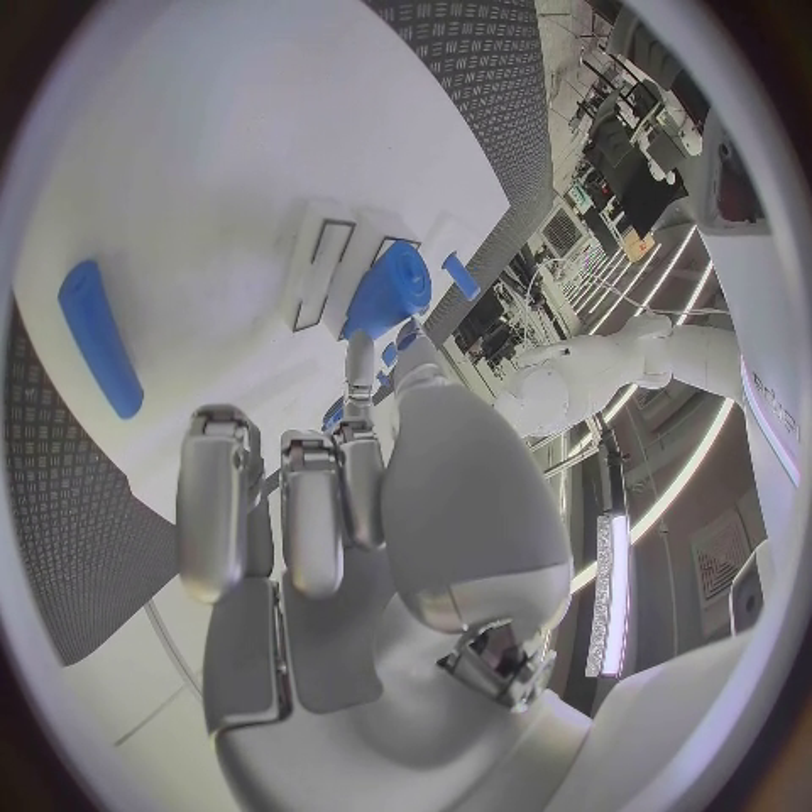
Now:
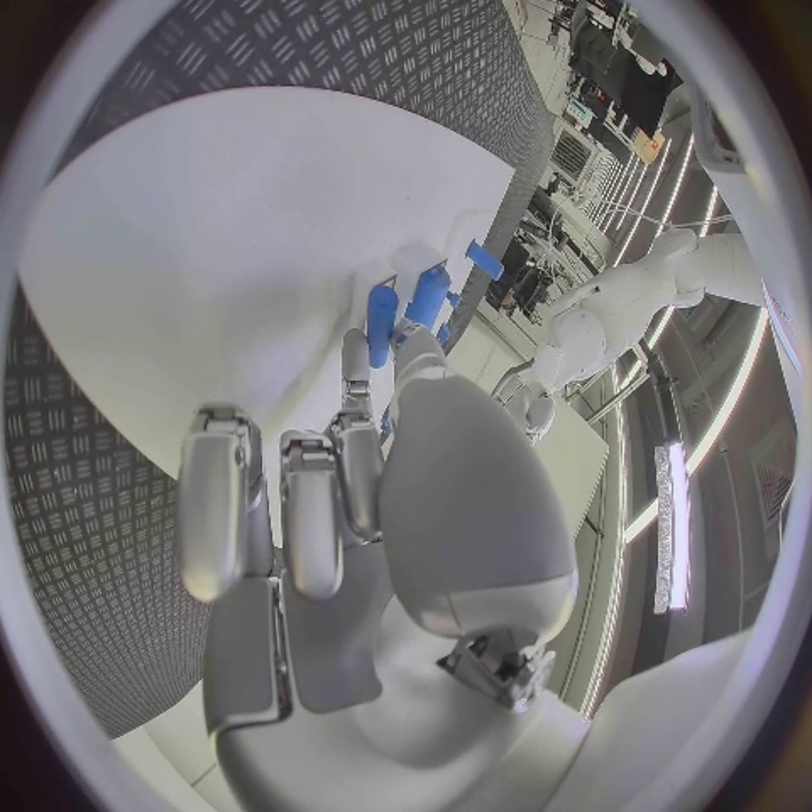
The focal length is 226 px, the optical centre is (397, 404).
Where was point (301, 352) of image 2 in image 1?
[225, 270]
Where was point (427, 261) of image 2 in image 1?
[397, 231]
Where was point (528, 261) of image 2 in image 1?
[502, 316]
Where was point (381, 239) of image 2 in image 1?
[350, 179]
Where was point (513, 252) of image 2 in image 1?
[488, 302]
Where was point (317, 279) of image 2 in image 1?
[260, 181]
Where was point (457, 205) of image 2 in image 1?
[444, 199]
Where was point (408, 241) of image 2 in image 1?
[382, 203]
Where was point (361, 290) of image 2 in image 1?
[311, 222]
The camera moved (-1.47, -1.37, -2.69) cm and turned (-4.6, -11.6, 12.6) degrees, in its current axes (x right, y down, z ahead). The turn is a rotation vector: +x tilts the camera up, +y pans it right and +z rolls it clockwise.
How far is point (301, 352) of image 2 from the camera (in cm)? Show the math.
Match in image 1: (225, 270)
Lens distortion: too large to triangulate
Depth: about 10.5 cm
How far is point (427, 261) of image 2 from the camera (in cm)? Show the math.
Match in image 1: (397, 231)
Lens distortion: too large to triangulate
Depth: about 13.2 cm
